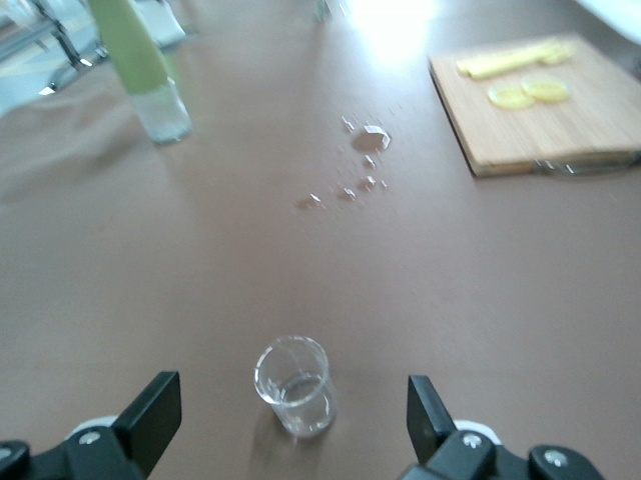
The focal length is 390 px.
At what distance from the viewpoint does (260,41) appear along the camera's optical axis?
0.942 m

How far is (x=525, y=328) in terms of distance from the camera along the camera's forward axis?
0.303 meters

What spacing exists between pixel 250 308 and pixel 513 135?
366 millimetres

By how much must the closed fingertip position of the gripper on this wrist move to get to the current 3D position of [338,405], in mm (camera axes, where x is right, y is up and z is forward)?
(22, -61, 120)

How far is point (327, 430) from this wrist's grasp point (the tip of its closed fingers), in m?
0.131

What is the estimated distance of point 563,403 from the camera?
26.0cm

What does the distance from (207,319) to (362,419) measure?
16.9 cm

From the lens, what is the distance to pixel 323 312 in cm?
34.5

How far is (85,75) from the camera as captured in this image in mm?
952

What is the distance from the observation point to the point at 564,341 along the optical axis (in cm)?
29.1

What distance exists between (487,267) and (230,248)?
0.858 feet

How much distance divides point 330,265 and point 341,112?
32.3 cm

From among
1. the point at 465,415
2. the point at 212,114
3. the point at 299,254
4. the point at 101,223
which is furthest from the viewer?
the point at 212,114

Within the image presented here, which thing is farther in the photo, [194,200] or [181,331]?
[194,200]

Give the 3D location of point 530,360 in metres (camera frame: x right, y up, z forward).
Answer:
(0.153, -0.088, 0.285)

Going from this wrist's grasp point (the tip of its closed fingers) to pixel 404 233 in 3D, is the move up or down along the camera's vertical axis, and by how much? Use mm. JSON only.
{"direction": "up", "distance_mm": 68}

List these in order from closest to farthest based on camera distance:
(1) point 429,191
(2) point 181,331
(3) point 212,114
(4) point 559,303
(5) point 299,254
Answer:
1. (4) point 559,303
2. (2) point 181,331
3. (5) point 299,254
4. (1) point 429,191
5. (3) point 212,114

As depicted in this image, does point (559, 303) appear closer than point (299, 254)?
Yes

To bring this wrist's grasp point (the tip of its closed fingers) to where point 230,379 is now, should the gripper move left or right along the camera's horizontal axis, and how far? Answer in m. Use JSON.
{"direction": "left", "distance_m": 0.064}

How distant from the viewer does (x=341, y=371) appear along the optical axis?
30.2cm

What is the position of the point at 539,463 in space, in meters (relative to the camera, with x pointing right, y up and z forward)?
(0.054, -0.055, 0.095)

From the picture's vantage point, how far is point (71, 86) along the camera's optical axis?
2.977ft

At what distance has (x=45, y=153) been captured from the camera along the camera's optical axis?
0.666m

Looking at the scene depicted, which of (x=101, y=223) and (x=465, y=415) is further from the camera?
(x=101, y=223)

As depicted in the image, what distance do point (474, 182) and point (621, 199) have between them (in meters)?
0.141

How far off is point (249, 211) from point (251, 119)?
0.244 m

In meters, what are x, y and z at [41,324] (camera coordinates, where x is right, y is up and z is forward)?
(-0.283, -0.083, 0.386)
